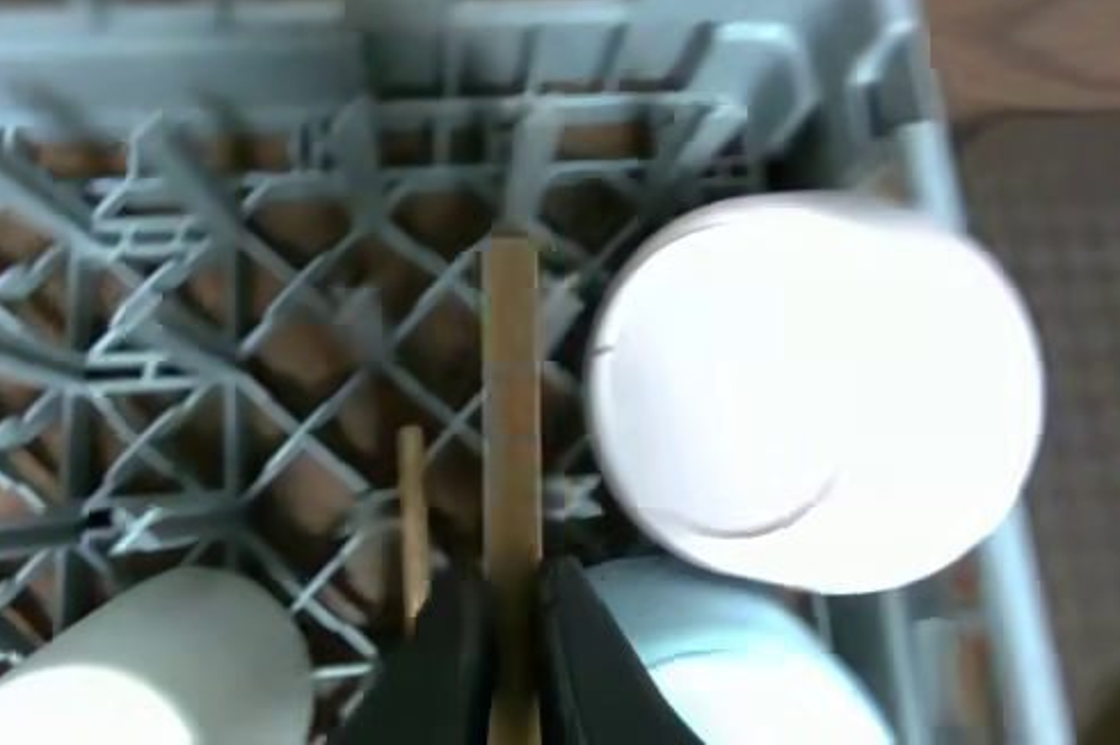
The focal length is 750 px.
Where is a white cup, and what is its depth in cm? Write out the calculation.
Pixel: (819, 380)
Opposite edges: (814, 193), (814, 588)
Span in the image = 588 - 193 = 395 px
True span ≈ 9.8 cm
Distance from the camera = focal length × true span / span in the image = 750 × 9.8 / 395 = 18.6 cm
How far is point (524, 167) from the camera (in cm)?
23.6
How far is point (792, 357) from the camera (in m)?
0.181
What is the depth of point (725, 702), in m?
0.173
